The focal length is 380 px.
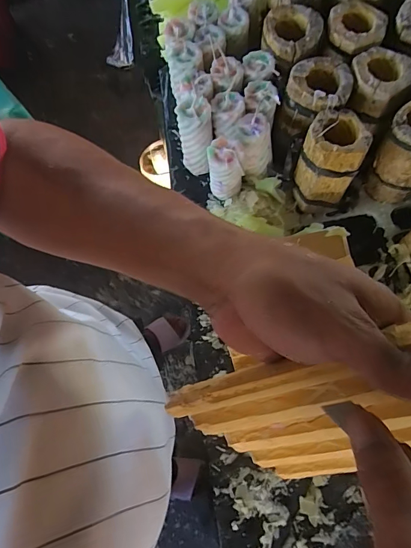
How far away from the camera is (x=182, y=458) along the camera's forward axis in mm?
1312

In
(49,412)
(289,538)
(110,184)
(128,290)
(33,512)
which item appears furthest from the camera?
(128,290)

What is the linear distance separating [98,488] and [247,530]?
403mm

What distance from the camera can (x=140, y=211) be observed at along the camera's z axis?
24.1 centimetres

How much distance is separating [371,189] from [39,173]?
596 millimetres

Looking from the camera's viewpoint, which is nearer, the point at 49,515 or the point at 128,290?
the point at 49,515

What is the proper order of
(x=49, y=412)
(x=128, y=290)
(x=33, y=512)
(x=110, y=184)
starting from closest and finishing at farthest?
(x=33, y=512) < (x=49, y=412) < (x=110, y=184) < (x=128, y=290)

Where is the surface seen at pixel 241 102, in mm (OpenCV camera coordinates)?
(58, -272, 605)

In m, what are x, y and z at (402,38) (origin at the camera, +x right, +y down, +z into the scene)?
(0.321, -0.383, 0.620)

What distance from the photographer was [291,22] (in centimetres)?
62.8

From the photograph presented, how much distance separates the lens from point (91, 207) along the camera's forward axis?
25.9cm

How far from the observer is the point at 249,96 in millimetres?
611

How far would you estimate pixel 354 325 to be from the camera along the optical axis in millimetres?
180

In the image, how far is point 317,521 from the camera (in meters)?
0.546

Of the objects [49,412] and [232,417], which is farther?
[232,417]

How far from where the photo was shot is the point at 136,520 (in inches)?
10.34

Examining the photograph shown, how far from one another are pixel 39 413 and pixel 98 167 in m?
0.165

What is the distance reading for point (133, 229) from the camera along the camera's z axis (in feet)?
0.798

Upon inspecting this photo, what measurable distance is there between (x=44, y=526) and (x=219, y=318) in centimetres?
14.6

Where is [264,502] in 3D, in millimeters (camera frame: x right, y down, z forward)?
(85, 329, 551)

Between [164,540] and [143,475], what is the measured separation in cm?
122.3

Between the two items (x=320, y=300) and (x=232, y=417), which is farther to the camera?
(x=232, y=417)

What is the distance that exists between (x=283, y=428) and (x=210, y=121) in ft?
1.584
